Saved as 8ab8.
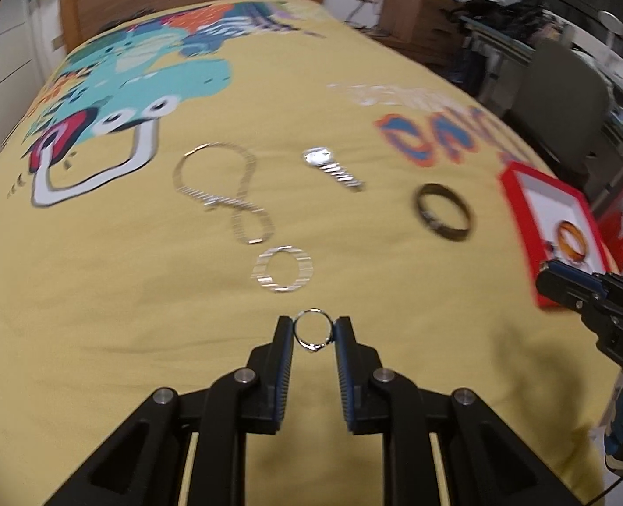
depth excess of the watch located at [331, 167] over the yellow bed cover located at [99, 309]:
4.1 inches
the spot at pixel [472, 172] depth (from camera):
12.4 inches
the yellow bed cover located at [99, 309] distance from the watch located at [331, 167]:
10.6 inches
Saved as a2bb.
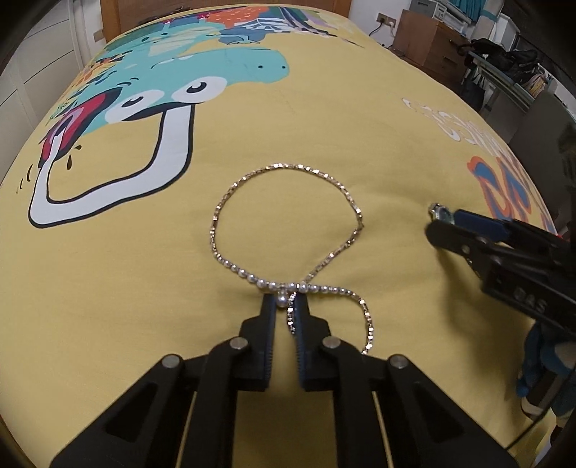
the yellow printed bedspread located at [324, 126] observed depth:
6.8 inches
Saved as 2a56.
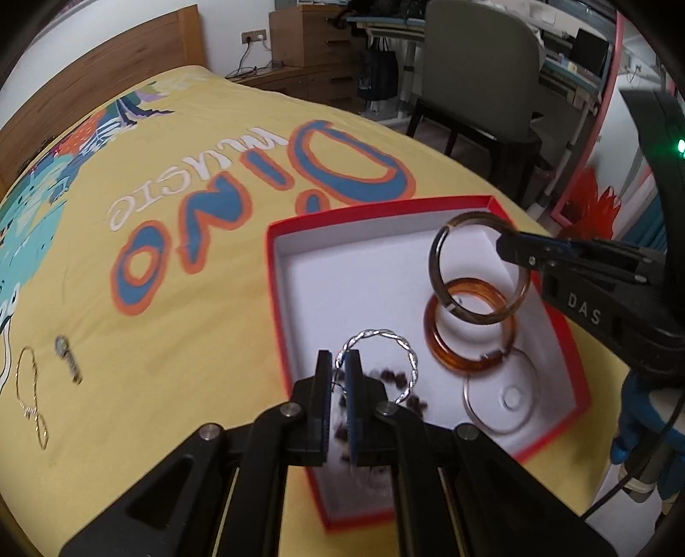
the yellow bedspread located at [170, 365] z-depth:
6.5 inches
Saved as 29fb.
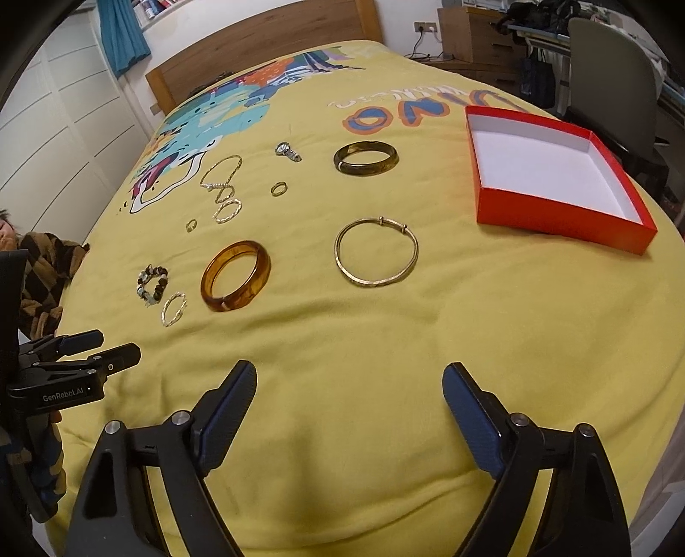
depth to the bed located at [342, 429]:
5.5 inches
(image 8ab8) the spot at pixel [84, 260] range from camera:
7.7 inches
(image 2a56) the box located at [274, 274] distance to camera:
6.9 inches
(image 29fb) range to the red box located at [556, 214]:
6.2 inches
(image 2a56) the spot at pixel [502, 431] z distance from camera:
5.6 inches
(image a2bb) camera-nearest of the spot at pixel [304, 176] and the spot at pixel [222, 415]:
the spot at pixel [222, 415]
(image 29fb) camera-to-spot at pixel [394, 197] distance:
9.5 inches
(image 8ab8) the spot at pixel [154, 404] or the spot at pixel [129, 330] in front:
the spot at pixel [154, 404]
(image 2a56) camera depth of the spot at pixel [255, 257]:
8.4 inches
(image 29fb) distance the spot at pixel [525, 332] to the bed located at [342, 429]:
5.1 inches
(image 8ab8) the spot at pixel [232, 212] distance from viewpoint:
9.4 inches
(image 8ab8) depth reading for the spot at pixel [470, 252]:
9.5 inches
